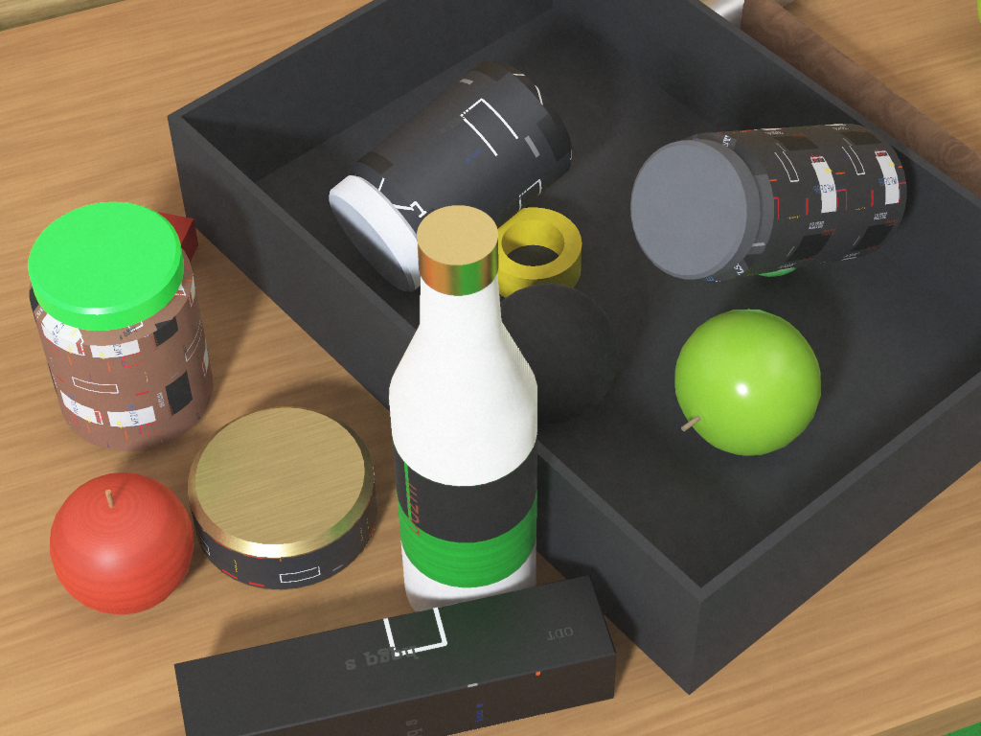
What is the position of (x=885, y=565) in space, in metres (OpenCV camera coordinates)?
(0.181, 0.091, 0.921)

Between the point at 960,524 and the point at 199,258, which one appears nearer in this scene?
the point at 960,524

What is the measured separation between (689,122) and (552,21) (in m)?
0.111

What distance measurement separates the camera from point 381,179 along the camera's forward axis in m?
0.975

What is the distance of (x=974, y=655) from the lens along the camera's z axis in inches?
35.07

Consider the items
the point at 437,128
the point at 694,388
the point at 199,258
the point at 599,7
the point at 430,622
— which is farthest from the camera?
the point at 599,7

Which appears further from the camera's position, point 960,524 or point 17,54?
point 17,54

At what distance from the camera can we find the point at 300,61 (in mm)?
1042

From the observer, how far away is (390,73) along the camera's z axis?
43.23 inches

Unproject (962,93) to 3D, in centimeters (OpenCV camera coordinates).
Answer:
(26.2, -15.2, 111.7)

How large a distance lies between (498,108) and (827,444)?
22.7 centimetres

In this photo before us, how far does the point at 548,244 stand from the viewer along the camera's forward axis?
104.2 cm

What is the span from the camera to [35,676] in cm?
89.0

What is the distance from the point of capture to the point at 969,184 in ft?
3.427

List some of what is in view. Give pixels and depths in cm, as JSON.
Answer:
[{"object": "ball", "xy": [562, 347], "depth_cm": 92.4}]

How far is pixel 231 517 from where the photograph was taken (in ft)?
2.954

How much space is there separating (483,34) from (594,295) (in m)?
0.196

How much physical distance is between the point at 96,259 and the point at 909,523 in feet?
1.288
